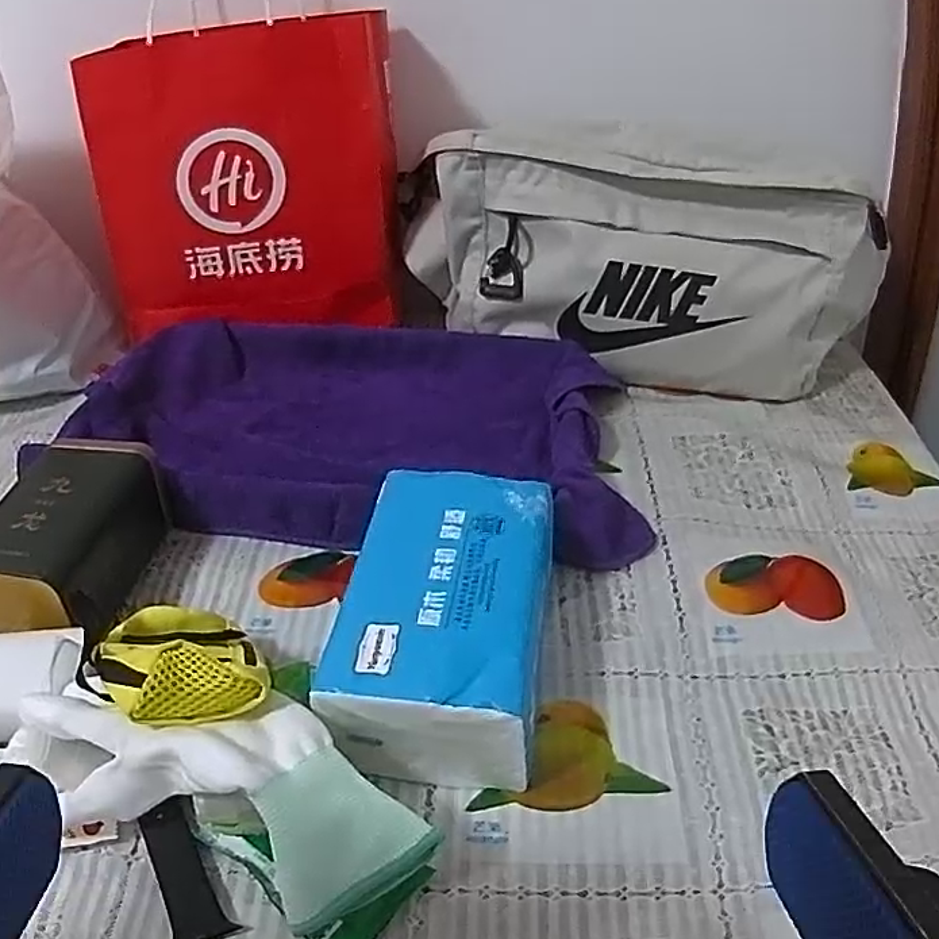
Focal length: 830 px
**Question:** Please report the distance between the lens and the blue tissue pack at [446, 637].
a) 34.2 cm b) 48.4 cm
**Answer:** a)

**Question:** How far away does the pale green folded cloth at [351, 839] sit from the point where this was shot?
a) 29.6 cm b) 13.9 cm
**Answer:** a)

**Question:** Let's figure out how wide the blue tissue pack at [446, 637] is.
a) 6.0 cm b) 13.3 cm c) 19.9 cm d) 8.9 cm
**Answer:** d)

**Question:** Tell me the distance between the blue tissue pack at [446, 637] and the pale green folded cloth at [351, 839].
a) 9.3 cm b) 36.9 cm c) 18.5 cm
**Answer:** a)

